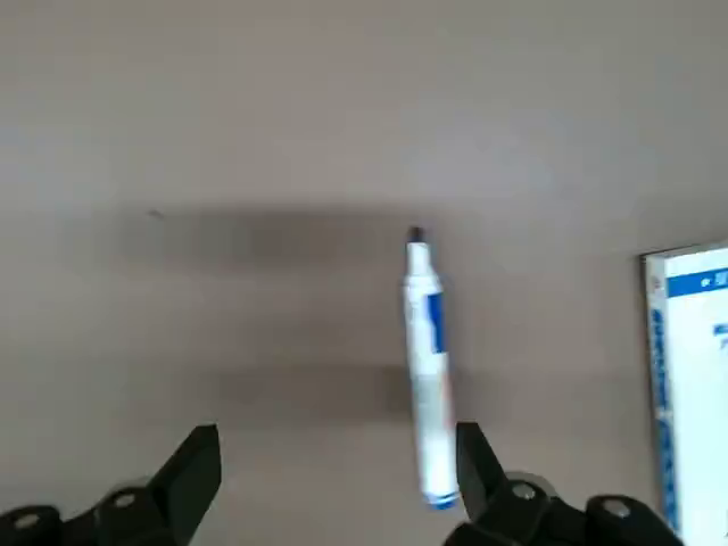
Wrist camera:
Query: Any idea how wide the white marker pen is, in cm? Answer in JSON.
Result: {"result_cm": 1.8}
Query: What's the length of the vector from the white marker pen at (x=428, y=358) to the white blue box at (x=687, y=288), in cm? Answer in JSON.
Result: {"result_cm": 11.7}
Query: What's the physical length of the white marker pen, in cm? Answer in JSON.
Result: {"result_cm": 13.8}
